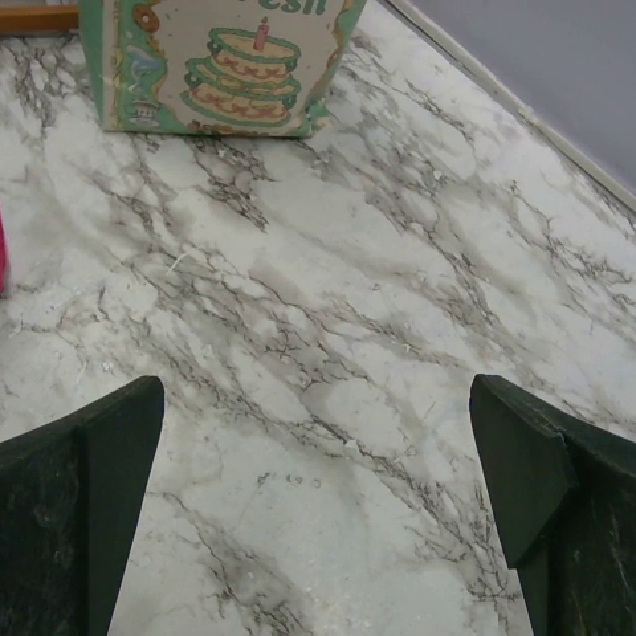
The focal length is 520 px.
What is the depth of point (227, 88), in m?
0.41
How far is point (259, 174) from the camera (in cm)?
46.3
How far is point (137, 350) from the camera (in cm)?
36.8
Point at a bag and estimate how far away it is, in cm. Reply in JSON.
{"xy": [186, 66], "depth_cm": 39.1}
